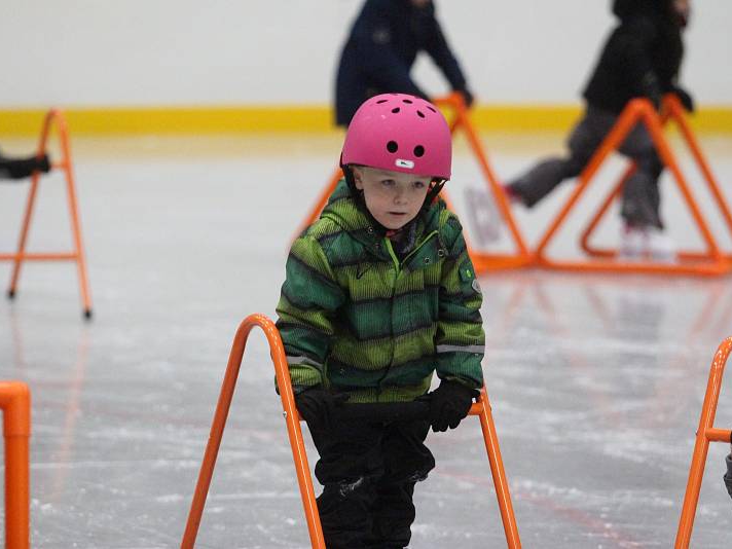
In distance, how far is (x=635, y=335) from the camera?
1145cm

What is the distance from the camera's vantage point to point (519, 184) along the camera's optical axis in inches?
592

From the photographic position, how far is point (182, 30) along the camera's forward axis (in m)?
31.7

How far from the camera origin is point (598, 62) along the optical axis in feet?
50.3

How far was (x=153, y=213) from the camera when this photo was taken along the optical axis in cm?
1952

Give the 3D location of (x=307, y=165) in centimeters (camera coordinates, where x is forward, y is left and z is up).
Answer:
(2694, 57, 107)

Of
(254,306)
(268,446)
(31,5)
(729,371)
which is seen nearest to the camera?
(268,446)

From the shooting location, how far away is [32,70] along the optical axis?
1228 inches

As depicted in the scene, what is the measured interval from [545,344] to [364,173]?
19.3 feet

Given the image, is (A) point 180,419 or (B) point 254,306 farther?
(B) point 254,306

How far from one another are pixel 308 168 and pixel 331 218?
21.1 m

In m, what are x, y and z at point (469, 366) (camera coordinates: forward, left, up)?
(5.28, -0.20, -0.18)

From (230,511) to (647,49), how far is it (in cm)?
849

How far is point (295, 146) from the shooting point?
30.8 meters

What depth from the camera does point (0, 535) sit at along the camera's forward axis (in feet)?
21.2

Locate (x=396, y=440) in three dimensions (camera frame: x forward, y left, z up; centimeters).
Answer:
(563, -6, -34)

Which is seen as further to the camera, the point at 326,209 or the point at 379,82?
the point at 379,82

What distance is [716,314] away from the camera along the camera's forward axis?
12.4 meters

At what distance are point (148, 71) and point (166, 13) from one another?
0.70 m

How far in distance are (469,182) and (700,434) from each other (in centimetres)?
1898

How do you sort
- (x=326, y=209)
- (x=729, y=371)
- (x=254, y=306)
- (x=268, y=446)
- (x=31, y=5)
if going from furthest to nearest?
1. (x=31, y=5)
2. (x=254, y=306)
3. (x=729, y=371)
4. (x=268, y=446)
5. (x=326, y=209)

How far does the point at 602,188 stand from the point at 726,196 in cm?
237

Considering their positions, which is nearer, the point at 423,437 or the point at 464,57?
the point at 423,437
